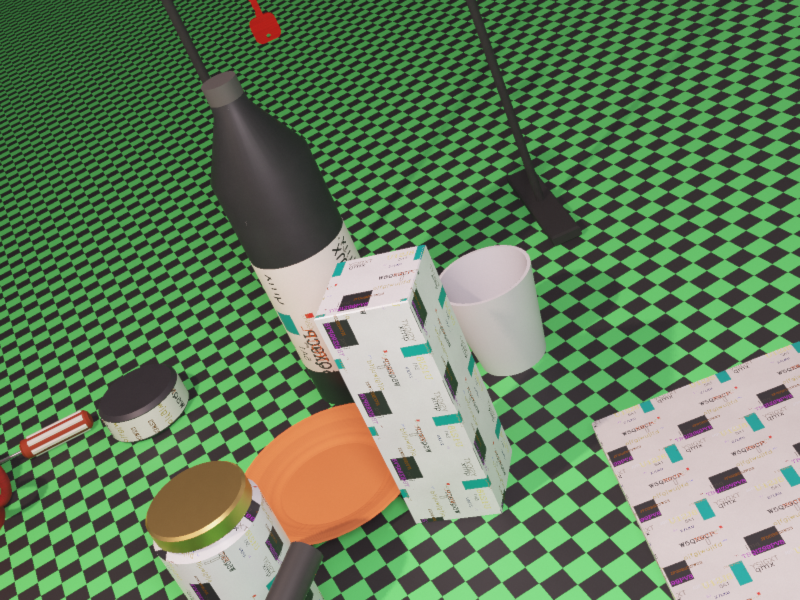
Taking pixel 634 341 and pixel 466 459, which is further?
pixel 634 341

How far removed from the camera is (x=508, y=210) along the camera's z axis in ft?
4.03

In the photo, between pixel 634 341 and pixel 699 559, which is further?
pixel 634 341

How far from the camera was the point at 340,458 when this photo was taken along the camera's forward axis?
983mm

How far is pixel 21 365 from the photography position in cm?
134.9

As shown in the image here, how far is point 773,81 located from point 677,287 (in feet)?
1.18

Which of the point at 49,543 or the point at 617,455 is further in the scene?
the point at 49,543

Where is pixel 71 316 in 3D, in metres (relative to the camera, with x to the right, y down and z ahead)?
(-0.399, 0.020, 1.406)

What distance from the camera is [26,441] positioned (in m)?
1.16

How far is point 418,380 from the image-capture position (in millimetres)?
801

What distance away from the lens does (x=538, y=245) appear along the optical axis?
3.775 feet

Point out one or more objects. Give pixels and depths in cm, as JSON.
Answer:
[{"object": "plate", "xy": [324, 476], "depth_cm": 97.2}, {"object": "box", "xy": [416, 384], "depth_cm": 80.4}]

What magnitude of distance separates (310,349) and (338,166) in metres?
0.51

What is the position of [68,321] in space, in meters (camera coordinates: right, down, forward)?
(-0.401, 0.026, 1.398)

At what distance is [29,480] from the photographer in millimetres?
1141

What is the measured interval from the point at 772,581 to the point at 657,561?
77 mm

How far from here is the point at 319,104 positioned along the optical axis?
1.68 m

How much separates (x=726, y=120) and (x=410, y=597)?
0.65 m
